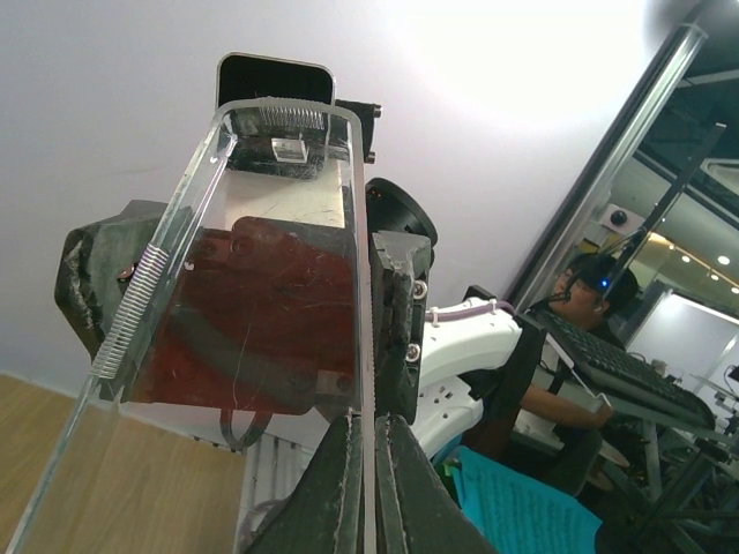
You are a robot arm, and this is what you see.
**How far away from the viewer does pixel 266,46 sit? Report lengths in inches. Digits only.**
22.3

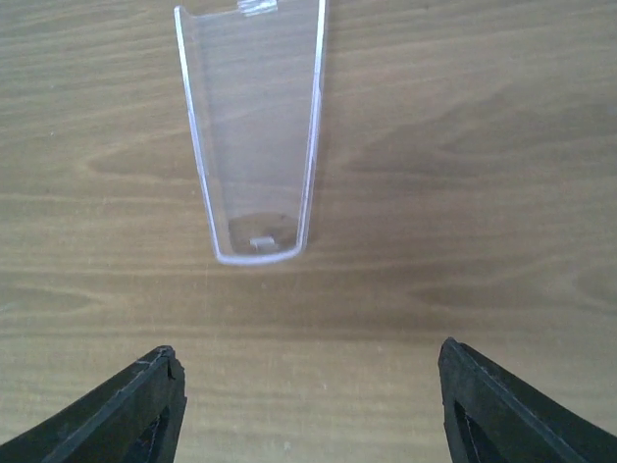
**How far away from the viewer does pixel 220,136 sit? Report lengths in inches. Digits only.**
7.4

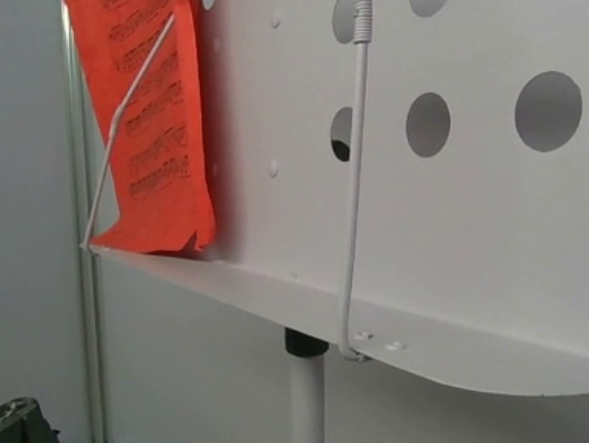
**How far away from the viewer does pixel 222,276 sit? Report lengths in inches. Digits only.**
11.0

